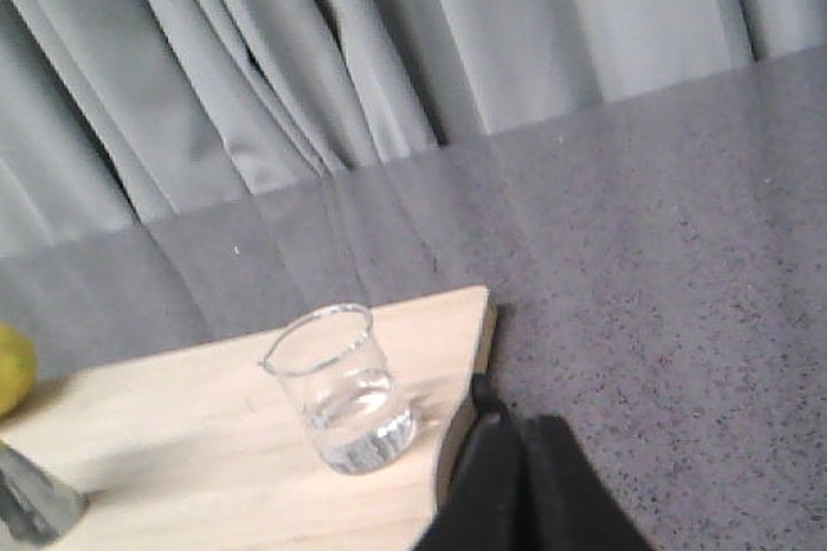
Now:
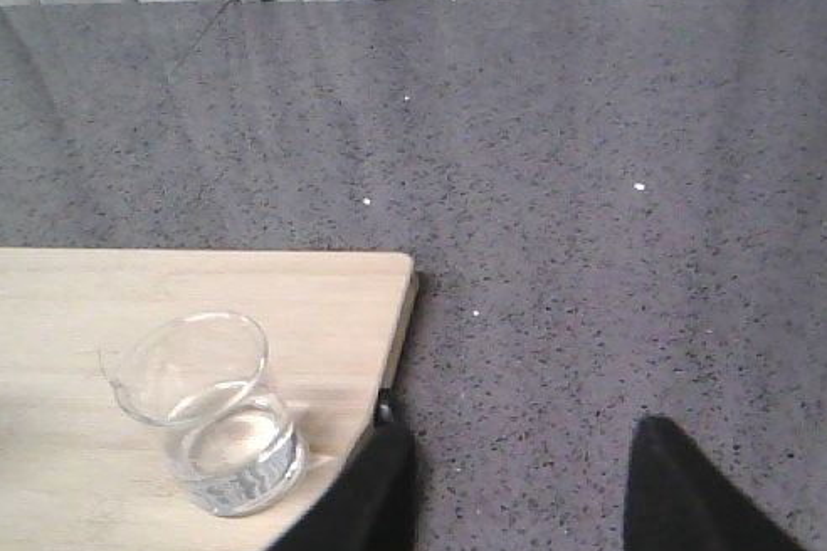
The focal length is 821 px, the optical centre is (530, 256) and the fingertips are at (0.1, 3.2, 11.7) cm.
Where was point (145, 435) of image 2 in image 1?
[290, 438]
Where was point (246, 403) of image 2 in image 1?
[366, 386]
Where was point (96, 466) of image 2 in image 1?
[253, 466]
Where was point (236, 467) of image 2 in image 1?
[365, 431]
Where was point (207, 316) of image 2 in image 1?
[328, 311]
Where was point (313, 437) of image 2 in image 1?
[423, 412]
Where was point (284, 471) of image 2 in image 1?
[404, 439]
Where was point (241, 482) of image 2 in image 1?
[372, 445]
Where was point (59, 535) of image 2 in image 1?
[229, 512]
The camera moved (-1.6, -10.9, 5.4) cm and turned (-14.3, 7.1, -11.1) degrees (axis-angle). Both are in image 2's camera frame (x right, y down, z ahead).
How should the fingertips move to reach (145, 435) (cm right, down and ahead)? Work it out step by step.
Same point in image 1: (290, 438)
Lens distortion: small
Without the rotation = (290, 438) rotated by (14.3, -7.1, 11.1) degrees = (168, 174)
Shift in y = 174 - 435 = -261 px
Pixels from centre = 174 - 256 = -82 px
Depth = (focal length * move down - pixels from centre * move ahead) / shift = (821 * (-10.9) - (-82) * 5.4) / (-261) = (-8948.9 - (-442.8)) / (-261) = -8506.1 / (-261) = 32.6 cm
Right of the camera: about -15.1 cm
Down from the camera: about 7.1 cm
Offset = (right, down, depth) - fingertips = (-15.1, 7.1, 32.6) - (0.1, 3.2, 11.7) = (-15.2, 3.9, 20.9) cm
Is that point where the fingertips would close? no
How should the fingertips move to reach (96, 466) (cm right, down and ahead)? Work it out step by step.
Same point in image 1: (253, 466)
Lens distortion: small
Without the rotation = (253, 466) rotated by (14.3, -7.1, 11.1) degrees = (126, 195)
Shift in y = 195 - 466 = -271 px
Pixels from centre = 195 - 256 = -61 px
Depth = (focal length * move down - pixels from centre * move ahead) / shift = (821 * (-10.9) - (-61) * 5.4) / (-271) = (-8948.9 - (-329.4)) / (-271) = -8619.5 / (-271) = 31.8 cm
Right of the camera: about -16.6 cm
Down from the camera: about 8.0 cm
Offset = (right, down, depth) - fingertips = (-16.6, 8.0, 31.8) - (0.1, 3.2, 11.7) = (-16.7, 4.8, 20.1) cm
Is that point where the fingertips would close? no
